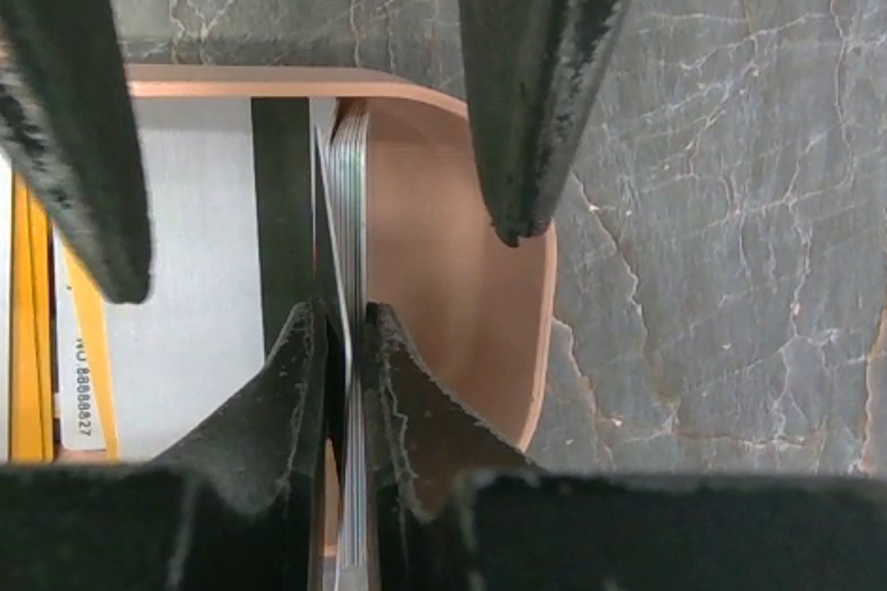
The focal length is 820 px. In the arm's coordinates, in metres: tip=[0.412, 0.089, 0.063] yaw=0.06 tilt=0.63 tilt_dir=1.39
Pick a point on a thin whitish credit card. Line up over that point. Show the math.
Thin whitish credit card: pixel (350, 178)
Where the gripper would land: (309, 225)
Gap right in the image ≈ 0.010 m
Gap up in the image ≈ 0.010 m
Image right, in the arm's axes = (cos(yaw), sin(yaw)) = (cos(0.06), sin(0.06)) = (0.998, 0.060)
Image up, in the arm's axes = (-sin(yaw), cos(yaw)) = (-0.060, 0.998)
Move = gap right × image right + gap up × image up = 0.010 × (0.998, 0.060) + 0.010 × (-0.060, 0.998) = (0.009, 0.011) m
New position = tip + move = (0.412, 0.089) + (0.009, 0.011) = (0.421, 0.100) m
Distance to move = √(0.009² + 0.011²) = 0.014 m
Lined up already (within 0.02 m)? 0.014 < 0.02, so yes
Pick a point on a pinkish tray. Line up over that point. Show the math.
Pinkish tray: pixel (502, 310)
Where the gripper would land: (309, 225)
Gap right in the image ≈ 0.042 m
Gap up in the image ≈ -0.019 m
Image right, in the arm's axes = (cos(yaw), sin(yaw)) = (cos(0.06), sin(0.06)) = (0.998, 0.060)
Image up, in the arm's axes = (-sin(yaw), cos(yaw)) = (-0.060, 0.998)
Move = gap right × image right + gap up × image up = 0.042 × (0.998, 0.060) + (-0.019) × (-0.060, 0.998) = (0.043, -0.016) m
New position = tip + move = (0.412, 0.089) + (0.043, -0.016) = (0.455, 0.073) m
Distance to move = √(0.043² + (-0.016)²) = 0.046 m
Lined up already (within 0.02 m)? 0.046 ≥ 0.02, so no
